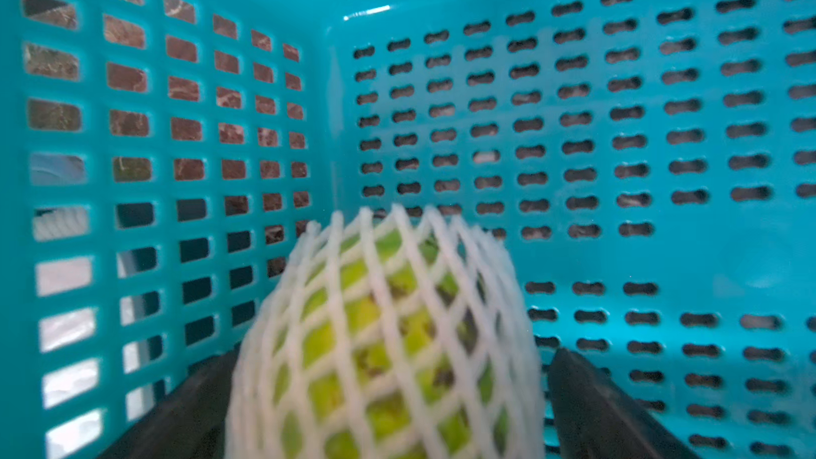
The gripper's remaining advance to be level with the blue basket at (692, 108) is 43 mm.
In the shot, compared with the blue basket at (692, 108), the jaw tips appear lower.
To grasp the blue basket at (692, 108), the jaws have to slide right.
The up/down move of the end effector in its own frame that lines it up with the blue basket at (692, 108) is 60 mm up.
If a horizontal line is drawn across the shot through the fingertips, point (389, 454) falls below it.
